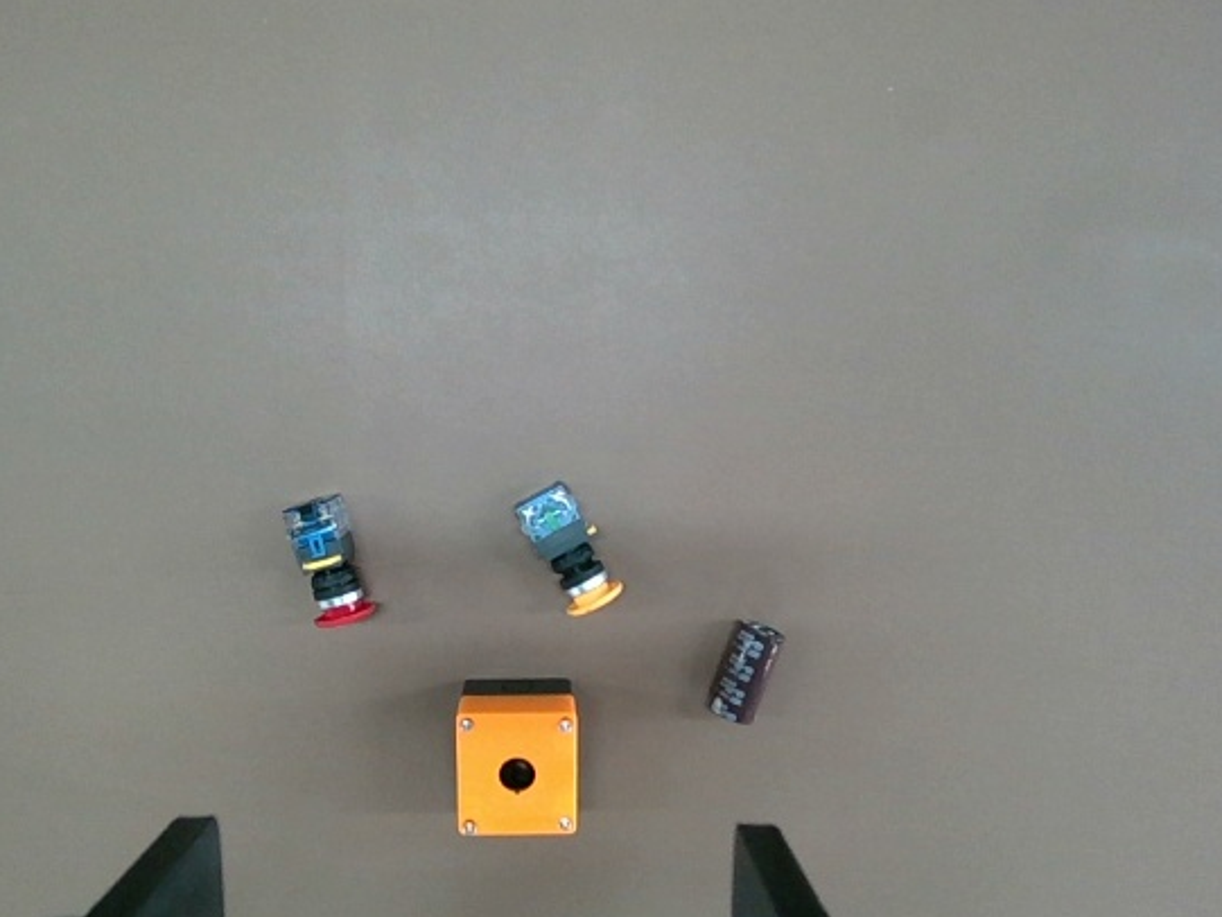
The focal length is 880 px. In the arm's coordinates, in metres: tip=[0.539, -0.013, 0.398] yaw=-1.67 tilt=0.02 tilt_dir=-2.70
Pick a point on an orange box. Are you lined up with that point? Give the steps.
Orange box: pixel (516, 728)
Where the gripper would land: (514, 538)
Offset right in the image ≈ 0.000 m
Offset up in the image ≈ -0.107 m
Image right, in the arm's axes = (cos(yaw), sin(yaw)) = (cos(-1.67), sin(-1.67)) = (-0.099, -0.995)
Image up, in the arm's axes = (-sin(yaw), cos(yaw)) = (0.995, -0.099)
Move = offset right × image right + offset up × image up = 0.000 × (-0.099, -0.995) + (-0.107) × (0.995, -0.099) = (-0.106, 0.011) m
New position = tip + move = (0.539, -0.013) + (-0.106, 0.011) = (0.433, -0.002) m
Distance to move = √((-0.106)² + 0.011²) = 0.107 m
Lined up (within 0.02 m)? 0.107 ≥ 0.02, so no
